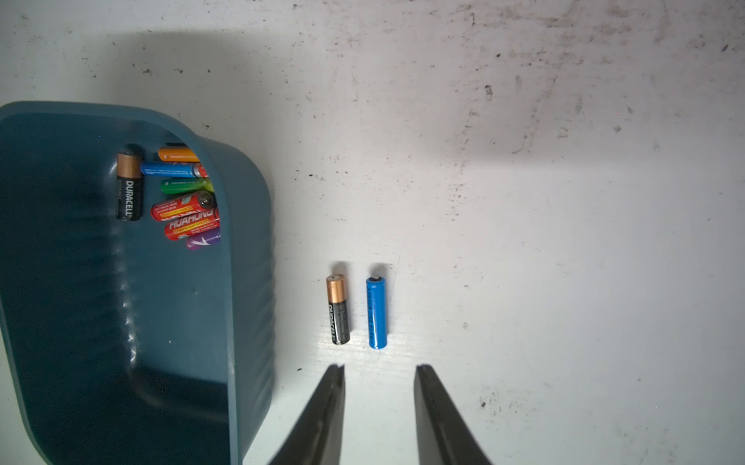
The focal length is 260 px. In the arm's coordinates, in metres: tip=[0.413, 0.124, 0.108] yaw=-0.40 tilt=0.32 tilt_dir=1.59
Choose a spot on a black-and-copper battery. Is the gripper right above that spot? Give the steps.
Black-and-copper battery: at (335, 281)
Spot straight below the gripper: (391, 281)
Gap right in the image ≈ -0.040 m
Gap up in the image ≈ 0.002 m
Image right, in the arm's axes = (cos(yaw), sin(yaw)) = (cos(-0.40), sin(-0.40)) = (0.921, -0.389)
Image up, in the arm's axes = (-sin(yaw), cos(yaw)) = (0.389, 0.921)
Move = gap right × image right + gap up × image up = -0.040 × (0.921, -0.389) + 0.002 × (0.389, 0.921) = (-0.036, 0.017) m
Goal = tip + move = (0.413, 0.124) + (-0.036, 0.017) = (0.377, 0.141) m
Length of the move = √((-0.036)² + 0.017²) = 0.040 m
Lined up (within 0.02 m)? 0.040 ≥ 0.02, so no
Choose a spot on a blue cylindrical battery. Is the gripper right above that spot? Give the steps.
Blue cylindrical battery: at (376, 283)
Spot straight below the gripper: (391, 281)
Gap right in the image ≈ -0.011 m
Gap up in the image ≈ 0.002 m
Image right, in the arm's axes = (cos(yaw), sin(yaw)) = (cos(-0.40), sin(-0.40)) = (0.921, -0.389)
Image up, in the arm's axes = (-sin(yaw), cos(yaw)) = (0.389, 0.921)
Move = gap right × image right + gap up × image up = -0.011 × (0.921, -0.389) + 0.002 × (0.389, 0.921) = (-0.009, 0.006) m
Goal = tip + move = (0.413, 0.124) + (-0.009, 0.006) = (0.404, 0.130) m
Length of the move = √((-0.009)² + 0.006²) = 0.011 m
Lined up (within 0.02 m)? 0.011 < 0.02, so yes
